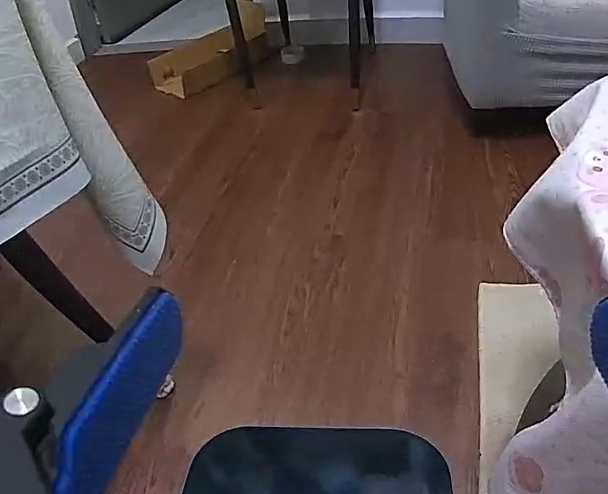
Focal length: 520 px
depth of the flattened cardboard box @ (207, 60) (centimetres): 156.7
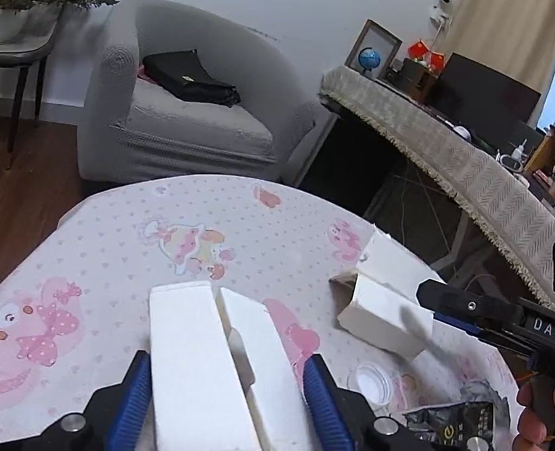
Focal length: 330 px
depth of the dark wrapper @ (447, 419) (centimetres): 14.8
